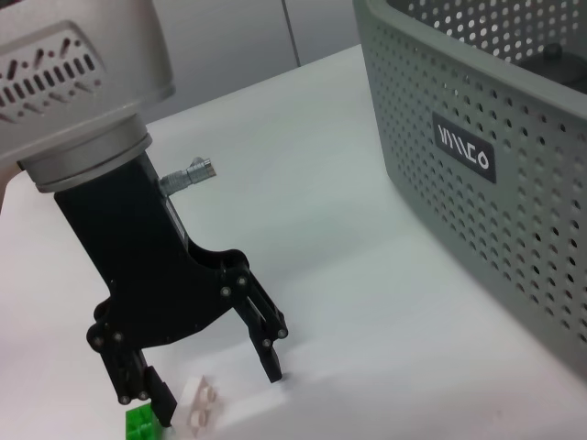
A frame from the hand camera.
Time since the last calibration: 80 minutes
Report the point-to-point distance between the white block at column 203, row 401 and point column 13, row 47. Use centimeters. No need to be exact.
It comes to 22 cm.
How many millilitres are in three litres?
3,000 millilitres
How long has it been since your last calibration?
80 minutes
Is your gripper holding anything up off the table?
No, I don't see it holding anything up, though its fingers are close to some small pieces on the table.
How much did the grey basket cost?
I can't tell its price from a photo.
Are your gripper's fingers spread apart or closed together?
Spread apart
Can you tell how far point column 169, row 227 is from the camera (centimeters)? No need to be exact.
I'd say 25 cm.
